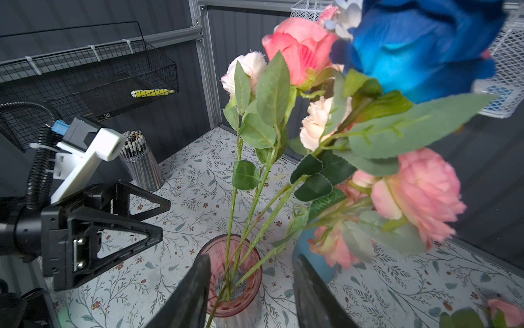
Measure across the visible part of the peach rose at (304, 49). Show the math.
Real size: about 6.0 cm
Edge pixels: (281, 23), (322, 69)
Apparent size = sqrt((322 - 281)^2 + (69 - 23)^2) = 62 px
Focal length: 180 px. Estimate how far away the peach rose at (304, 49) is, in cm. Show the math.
Depth = focal length * real size / apparent size = 180 * 6.0 / 62 = 17.4 cm
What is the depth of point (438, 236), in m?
0.11
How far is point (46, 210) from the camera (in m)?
0.17
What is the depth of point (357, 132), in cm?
10.5
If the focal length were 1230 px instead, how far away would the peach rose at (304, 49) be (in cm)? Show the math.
Depth = focal length * real size / apparent size = 1230 * 6.0 / 62 = 119.0 cm
